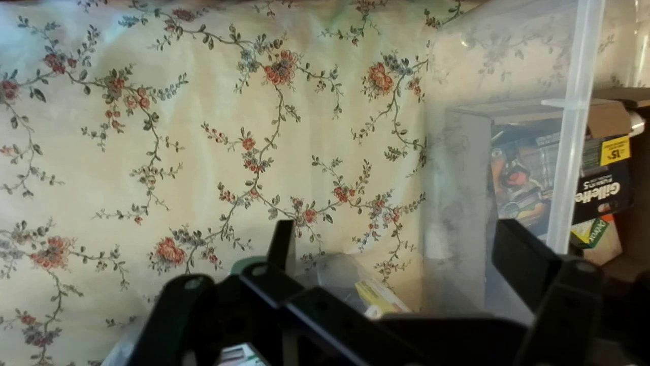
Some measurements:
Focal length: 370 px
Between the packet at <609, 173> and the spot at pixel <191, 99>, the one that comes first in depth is the spot at pixel <191, 99>.
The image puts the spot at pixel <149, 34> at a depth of 15 in.
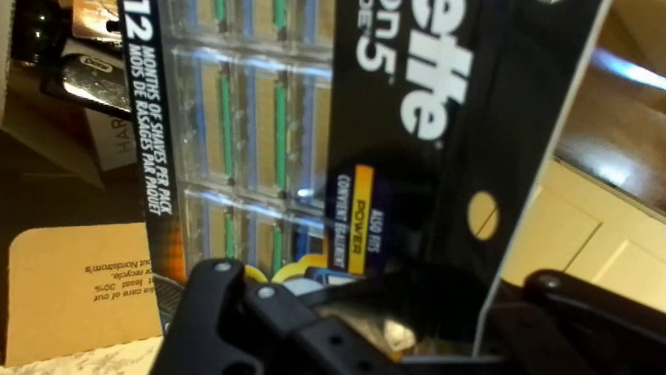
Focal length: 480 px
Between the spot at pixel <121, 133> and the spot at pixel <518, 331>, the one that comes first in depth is the spot at pixel <518, 331>.
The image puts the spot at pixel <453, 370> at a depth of 4 in.
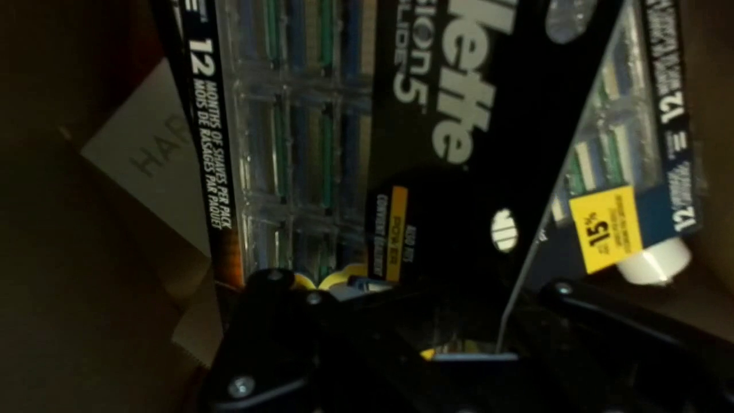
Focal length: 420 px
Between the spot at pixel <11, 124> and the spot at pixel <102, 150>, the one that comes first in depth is the spot at pixel <11, 124>.
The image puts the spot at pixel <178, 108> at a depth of 8 in.
